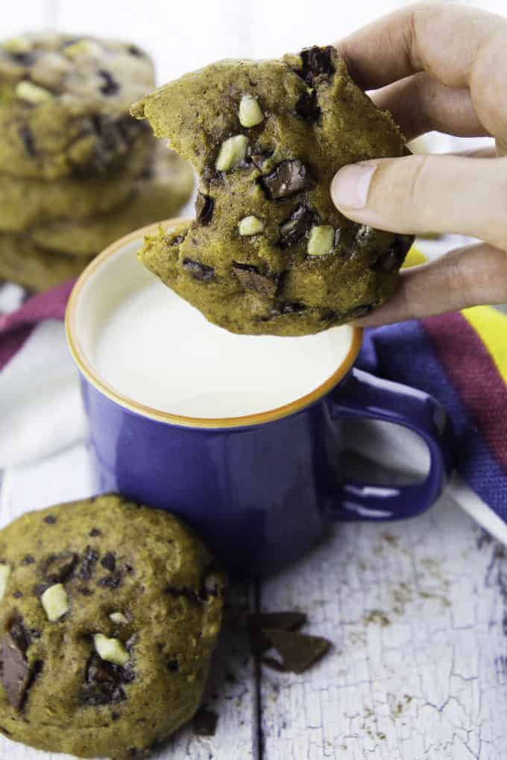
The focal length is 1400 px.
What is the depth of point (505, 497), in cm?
41.0
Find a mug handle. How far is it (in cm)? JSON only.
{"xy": [402, 413], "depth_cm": 39.6}
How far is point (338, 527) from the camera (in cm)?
44.1
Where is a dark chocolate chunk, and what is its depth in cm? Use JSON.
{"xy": [295, 650], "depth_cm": 40.4}
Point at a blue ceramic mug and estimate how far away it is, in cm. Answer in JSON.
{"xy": [233, 419], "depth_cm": 37.6}
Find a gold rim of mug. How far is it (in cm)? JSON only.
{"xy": [180, 417], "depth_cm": 37.6}
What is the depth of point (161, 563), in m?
0.383
